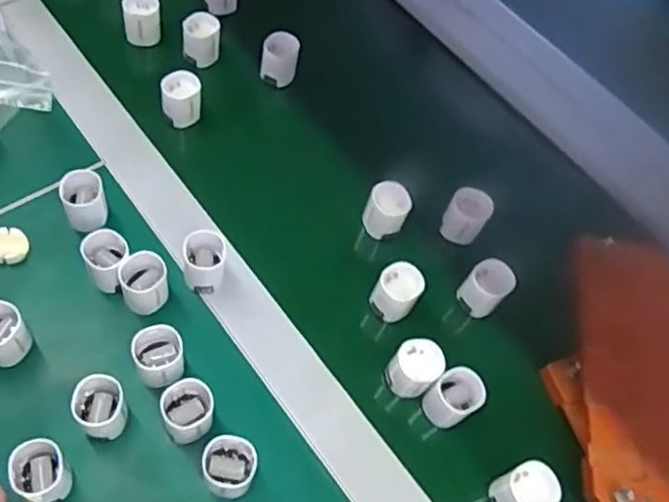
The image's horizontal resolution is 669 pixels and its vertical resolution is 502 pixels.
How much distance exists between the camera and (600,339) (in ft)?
1.481

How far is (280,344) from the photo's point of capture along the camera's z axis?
1.518 feet

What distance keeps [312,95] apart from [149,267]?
242mm

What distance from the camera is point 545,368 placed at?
486mm

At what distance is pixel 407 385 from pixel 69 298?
24.0 centimetres

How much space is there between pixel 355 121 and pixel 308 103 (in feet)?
0.160

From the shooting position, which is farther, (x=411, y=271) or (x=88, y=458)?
(x=411, y=271)

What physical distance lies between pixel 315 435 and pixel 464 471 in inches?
4.63

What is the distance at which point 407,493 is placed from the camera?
16.93 inches

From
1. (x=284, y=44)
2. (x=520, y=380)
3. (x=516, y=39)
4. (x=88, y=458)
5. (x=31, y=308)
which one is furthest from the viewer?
(x=516, y=39)

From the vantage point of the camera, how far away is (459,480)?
1.595ft

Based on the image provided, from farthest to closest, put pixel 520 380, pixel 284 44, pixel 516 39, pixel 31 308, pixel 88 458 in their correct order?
pixel 516 39 > pixel 284 44 > pixel 520 380 > pixel 31 308 > pixel 88 458

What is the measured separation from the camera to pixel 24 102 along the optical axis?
17.73 inches

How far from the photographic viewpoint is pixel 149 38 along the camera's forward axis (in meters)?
0.581

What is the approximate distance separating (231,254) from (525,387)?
23.0cm

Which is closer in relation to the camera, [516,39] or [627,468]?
[627,468]

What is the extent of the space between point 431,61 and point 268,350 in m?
0.638

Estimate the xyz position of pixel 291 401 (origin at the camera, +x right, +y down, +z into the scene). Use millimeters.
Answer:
(-29, 102, 453)

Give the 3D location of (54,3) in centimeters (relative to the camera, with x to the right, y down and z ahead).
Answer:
(-27.2, -24.1, 63.1)

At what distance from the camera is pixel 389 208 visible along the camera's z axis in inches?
19.90

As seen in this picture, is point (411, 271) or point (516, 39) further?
point (516, 39)

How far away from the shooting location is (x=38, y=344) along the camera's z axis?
1.412ft

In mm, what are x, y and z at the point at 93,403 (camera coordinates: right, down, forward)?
(-148, 94, 400)
